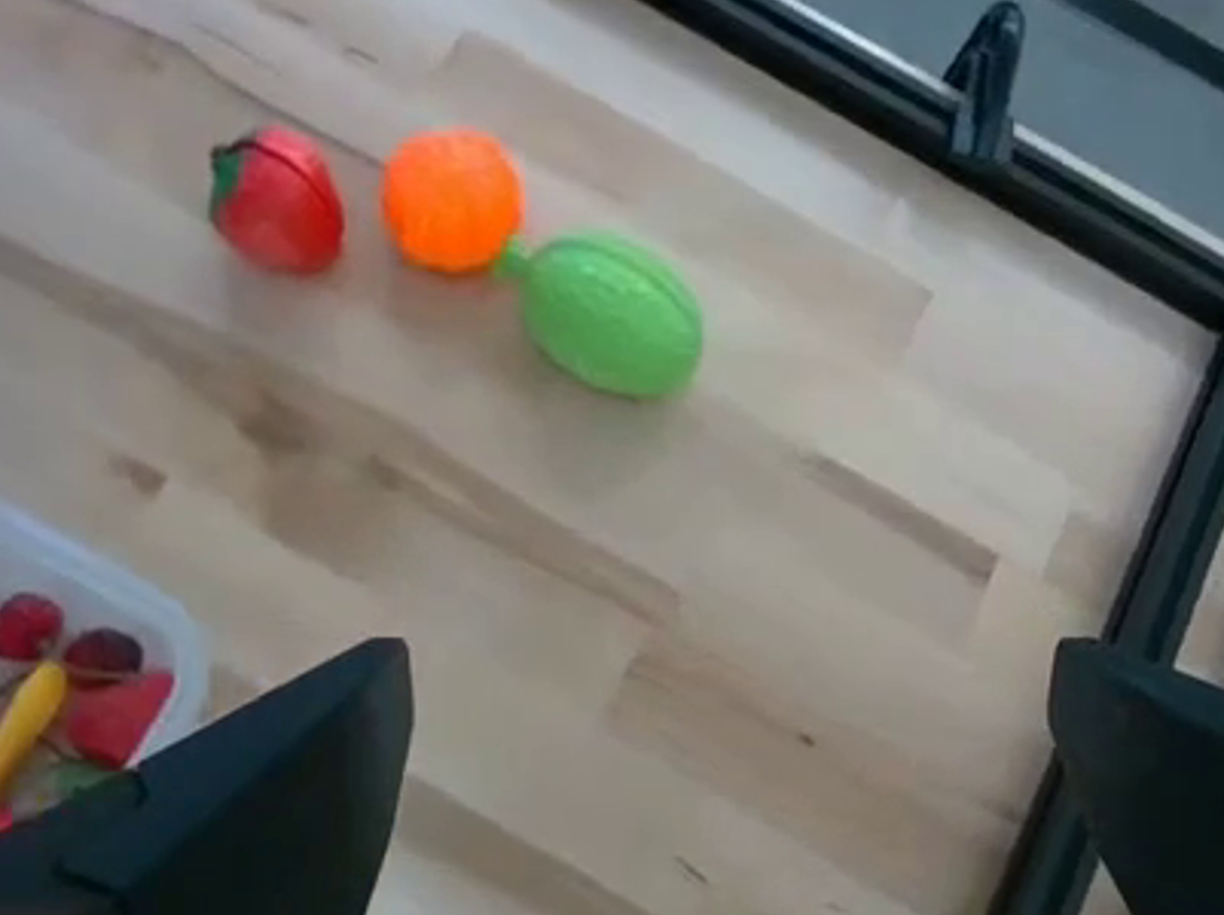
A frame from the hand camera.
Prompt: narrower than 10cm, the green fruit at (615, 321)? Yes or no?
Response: Yes.

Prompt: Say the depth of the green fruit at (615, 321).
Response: 34.6cm.

